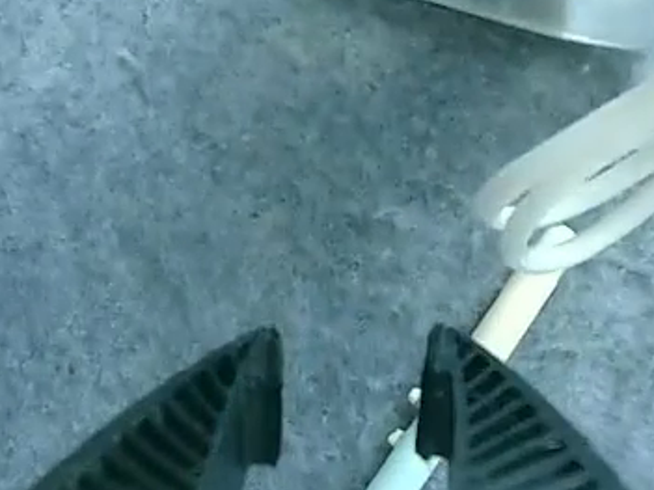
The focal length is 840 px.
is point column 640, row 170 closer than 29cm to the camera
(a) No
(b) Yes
(b) Yes
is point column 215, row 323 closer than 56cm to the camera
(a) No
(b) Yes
(b) Yes
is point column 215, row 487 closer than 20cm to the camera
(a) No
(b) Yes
(b) Yes
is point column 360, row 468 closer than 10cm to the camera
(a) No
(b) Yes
(a) No
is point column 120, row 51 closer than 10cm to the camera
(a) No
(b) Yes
(a) No
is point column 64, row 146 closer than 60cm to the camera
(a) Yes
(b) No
(a) Yes
